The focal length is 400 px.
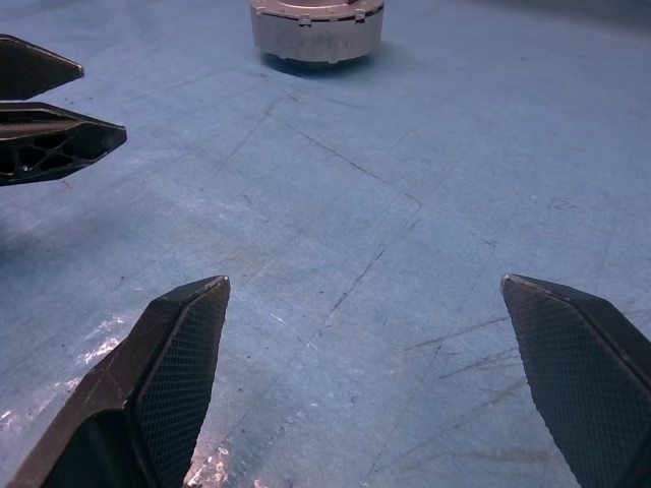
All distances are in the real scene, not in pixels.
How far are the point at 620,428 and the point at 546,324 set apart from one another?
24 mm

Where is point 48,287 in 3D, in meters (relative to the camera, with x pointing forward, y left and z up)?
(0.149, 0.102, -0.015)

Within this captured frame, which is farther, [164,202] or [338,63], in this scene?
[338,63]

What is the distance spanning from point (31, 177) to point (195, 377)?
11.7cm

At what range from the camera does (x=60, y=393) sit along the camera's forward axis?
12.1 cm

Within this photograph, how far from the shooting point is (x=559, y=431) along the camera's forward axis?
79mm

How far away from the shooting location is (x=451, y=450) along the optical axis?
0.363 ft

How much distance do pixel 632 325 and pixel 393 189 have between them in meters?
0.136

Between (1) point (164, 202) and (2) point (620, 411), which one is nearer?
(2) point (620, 411)

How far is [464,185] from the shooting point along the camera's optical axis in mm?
201

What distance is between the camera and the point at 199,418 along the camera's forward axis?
0.083 m

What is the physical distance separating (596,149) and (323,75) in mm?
181

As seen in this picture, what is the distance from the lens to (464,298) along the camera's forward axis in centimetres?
14.8

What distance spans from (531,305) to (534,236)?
9.5 centimetres

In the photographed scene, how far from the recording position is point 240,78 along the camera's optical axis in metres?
0.284

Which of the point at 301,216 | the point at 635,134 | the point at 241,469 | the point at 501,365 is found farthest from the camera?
the point at 635,134

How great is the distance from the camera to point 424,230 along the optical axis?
0.175 m

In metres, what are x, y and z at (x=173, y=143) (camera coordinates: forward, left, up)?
(0.223, 0.081, 0.057)

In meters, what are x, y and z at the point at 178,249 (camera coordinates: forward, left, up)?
(0.164, 0.058, -0.002)

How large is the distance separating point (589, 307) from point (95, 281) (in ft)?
0.510

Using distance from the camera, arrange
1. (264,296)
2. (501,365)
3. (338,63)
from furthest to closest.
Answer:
(338,63) > (264,296) > (501,365)

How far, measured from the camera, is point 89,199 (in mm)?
185

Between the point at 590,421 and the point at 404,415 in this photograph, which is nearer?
the point at 590,421
